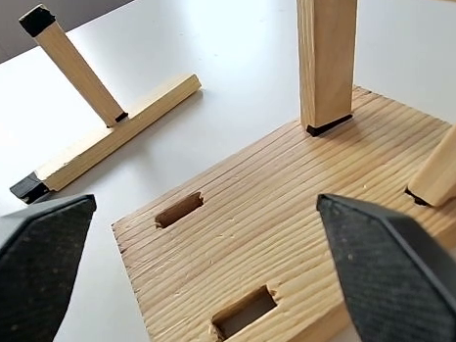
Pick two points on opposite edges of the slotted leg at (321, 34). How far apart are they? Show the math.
Actual span ≈ 3.6 cm
Edges: (299, 35), (355, 33)
Span in pixels = √((355 - 299)² + (35 - 33)²) = 56 px
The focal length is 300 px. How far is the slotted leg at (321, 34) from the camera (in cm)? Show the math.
Depth = focal length × actual span / span in pixels = 300 × 3.6 / 56 = 19.3 cm
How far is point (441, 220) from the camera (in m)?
0.159
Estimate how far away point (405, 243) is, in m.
0.062
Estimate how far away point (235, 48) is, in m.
0.411
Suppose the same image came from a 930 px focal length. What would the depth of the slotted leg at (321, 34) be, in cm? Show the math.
Depth = focal length × actual span / span in pixels = 930 × 3.6 / 56 = 59.8 cm
